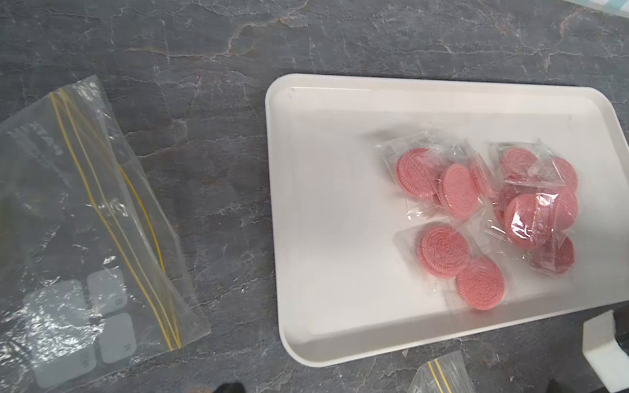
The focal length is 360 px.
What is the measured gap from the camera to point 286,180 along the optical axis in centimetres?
31.4

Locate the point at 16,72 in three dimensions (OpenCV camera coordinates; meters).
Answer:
(-0.219, -0.088, 0.332)

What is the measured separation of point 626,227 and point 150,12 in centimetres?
51.4

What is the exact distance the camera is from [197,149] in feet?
1.061

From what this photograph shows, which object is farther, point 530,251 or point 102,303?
point 530,251

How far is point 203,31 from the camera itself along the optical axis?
0.363 metres

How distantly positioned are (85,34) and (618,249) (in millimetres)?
535

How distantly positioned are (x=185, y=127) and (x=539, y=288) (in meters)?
0.342

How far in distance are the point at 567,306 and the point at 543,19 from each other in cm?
34.9

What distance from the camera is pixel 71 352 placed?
27.0 cm

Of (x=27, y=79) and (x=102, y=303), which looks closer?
(x=102, y=303)

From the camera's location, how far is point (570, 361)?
28.9cm

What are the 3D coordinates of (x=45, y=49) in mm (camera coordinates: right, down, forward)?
(-205, -108, 340)

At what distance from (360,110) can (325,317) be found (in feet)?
0.583

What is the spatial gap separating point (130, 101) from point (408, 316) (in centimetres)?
27.8

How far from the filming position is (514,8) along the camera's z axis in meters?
0.429

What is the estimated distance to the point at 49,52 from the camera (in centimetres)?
34.0

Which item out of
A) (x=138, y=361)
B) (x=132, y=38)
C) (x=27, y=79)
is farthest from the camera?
(x=132, y=38)

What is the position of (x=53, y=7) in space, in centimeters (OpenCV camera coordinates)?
(-20.7, -14.6, 35.4)

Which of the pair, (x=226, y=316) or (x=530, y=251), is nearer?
(x=226, y=316)

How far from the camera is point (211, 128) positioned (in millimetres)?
331

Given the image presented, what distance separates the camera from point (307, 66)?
0.364 meters

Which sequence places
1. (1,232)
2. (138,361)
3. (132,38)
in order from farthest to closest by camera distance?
(132,38), (1,232), (138,361)
